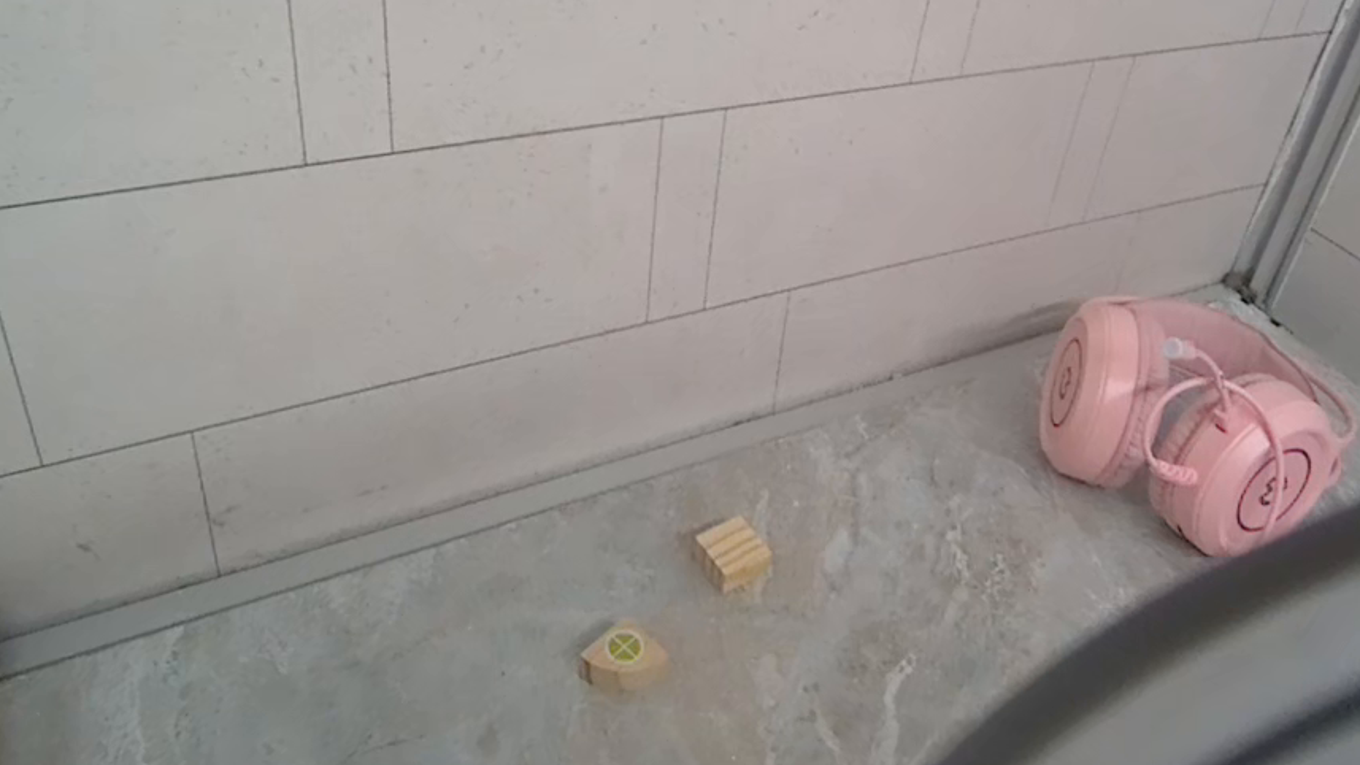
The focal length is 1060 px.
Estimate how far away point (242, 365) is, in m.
0.500
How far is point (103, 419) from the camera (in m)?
0.477
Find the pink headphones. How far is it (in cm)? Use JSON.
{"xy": [1138, 357], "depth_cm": 60.4}
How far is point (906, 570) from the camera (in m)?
0.582
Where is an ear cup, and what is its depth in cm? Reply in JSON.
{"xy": [1244, 502], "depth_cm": 58.3}
